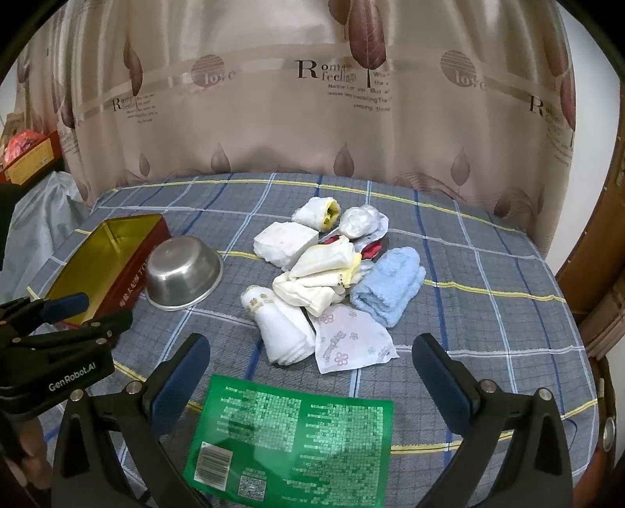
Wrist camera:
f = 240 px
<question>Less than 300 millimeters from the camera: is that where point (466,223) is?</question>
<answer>no</answer>
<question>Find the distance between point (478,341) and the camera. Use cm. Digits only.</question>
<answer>23.7</answer>
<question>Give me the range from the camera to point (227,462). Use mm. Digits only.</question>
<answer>107</answer>
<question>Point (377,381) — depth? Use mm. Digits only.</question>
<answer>212</answer>
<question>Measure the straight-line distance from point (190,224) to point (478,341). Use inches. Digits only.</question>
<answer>19.4</answer>
